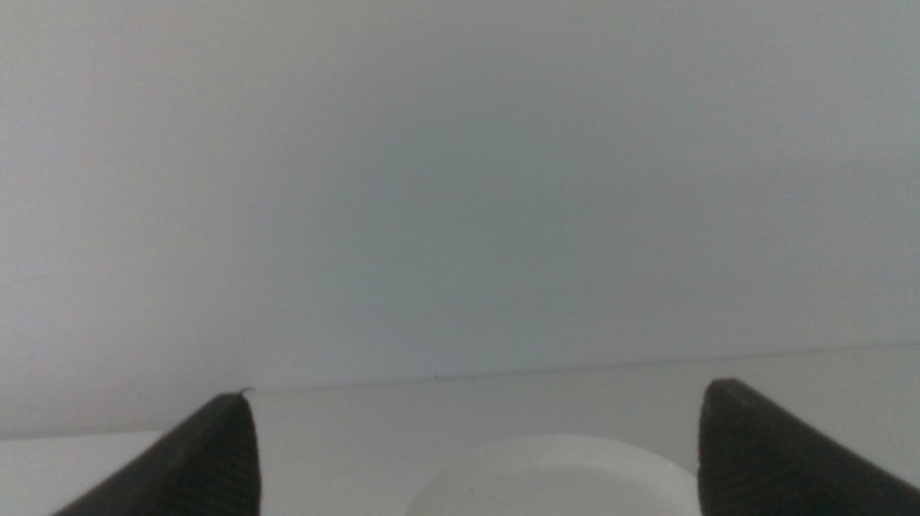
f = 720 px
(1) From the wrist cam's point of view, where is the white bowl at pixel (560, 494) relative to the gripper's aim, horizontally and vertically? A rough figure will do.
Solution: 6 cm to the right, 25 cm down.
(2) After a 50 cm push forward along its pointing axis, is the end effector still shy of the white bowl at pixel (560, 494)? Yes or no?
Solution: No.
